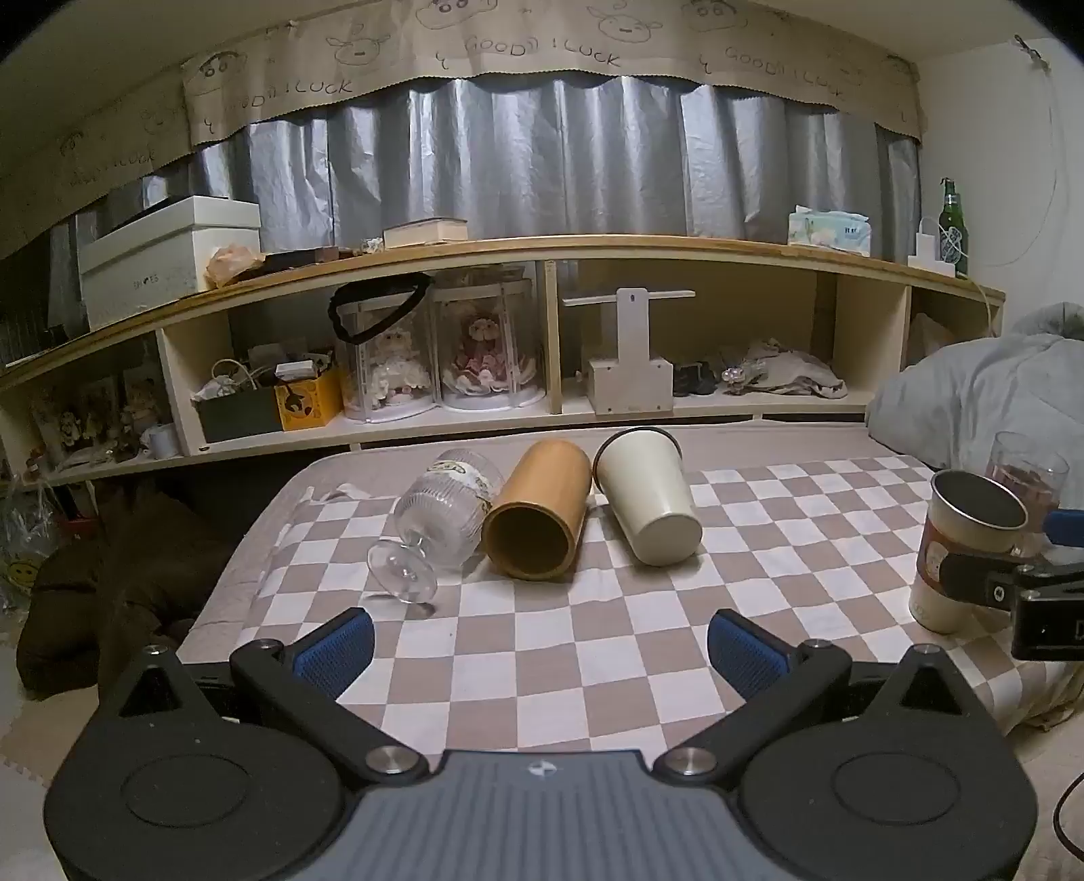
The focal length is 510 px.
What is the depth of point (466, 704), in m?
0.283
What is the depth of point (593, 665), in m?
0.305
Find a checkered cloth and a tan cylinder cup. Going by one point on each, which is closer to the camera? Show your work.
Checkered cloth: at (596, 659), depth: about 31.1 cm
Tan cylinder cup: at (532, 527), depth: about 41.5 cm
Comparison: 31.1 < 41.5
Closer: checkered cloth
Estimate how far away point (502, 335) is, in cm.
81.6
